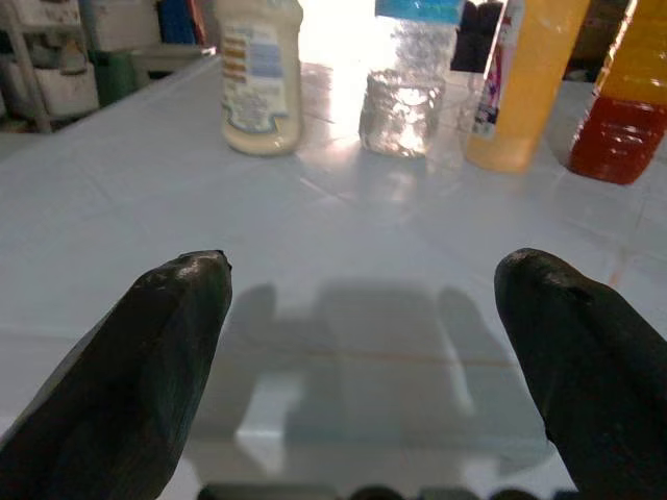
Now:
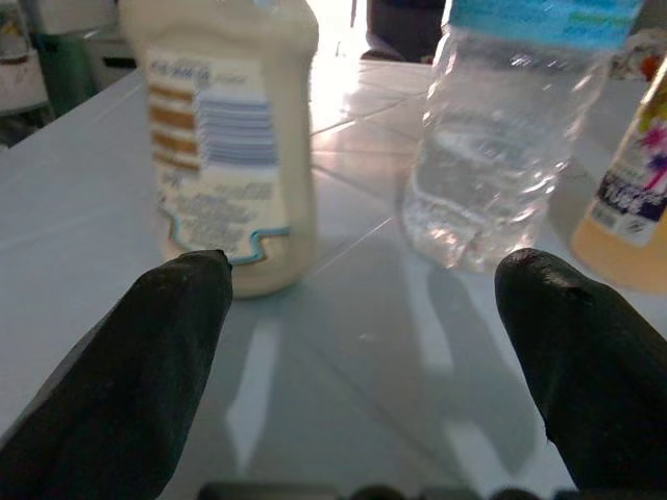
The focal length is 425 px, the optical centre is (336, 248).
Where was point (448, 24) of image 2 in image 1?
[373, 15]
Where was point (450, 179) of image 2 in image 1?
[377, 99]
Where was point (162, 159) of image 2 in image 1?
[228, 76]
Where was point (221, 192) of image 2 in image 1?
[255, 91]
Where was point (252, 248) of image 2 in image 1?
[269, 123]
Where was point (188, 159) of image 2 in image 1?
[241, 74]
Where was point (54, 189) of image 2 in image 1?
[154, 117]
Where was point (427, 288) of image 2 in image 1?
[366, 161]
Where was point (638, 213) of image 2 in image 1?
[487, 120]
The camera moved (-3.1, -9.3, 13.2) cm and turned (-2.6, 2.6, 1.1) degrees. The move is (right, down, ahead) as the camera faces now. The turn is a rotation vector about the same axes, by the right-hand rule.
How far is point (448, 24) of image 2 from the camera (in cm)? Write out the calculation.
In image 1: (373, 15)
Lens distortion: small
With the camera's turn undone = (373, 15) rotated by (2.6, -2.6, -1.1) degrees = (350, -11)
Shift in x = 350 - 448 = -98 px
Pixels from centre = 350 - 336 = 14 px
Depth = (focal length * move right - pixels from centre * move ahead) / shift = (425 * (-3.1) - 14 * 13.2) / (-98) = (-1317.5 - 184.8) / (-98) = -1502.3 / (-98) = 15.3 cm
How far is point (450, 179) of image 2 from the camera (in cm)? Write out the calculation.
In image 1: (377, 99)
Lens distortion: small
With the camera's turn undone = (377, 99) rotated by (2.6, -2.6, -1.1) degrees = (355, 77)
Shift in y = 77 - 179 = -102 px
Pixels from centre = 77 - 248 = -171 px
Depth = (focal length * move down - pixels from centre * move ahead) / shift = (425 * (-9.3) - (-171) * 13.2) / (-102) = (-3952.5 - (-2257.2)) / (-102) = -1695.3 / (-102) = 16.6 cm
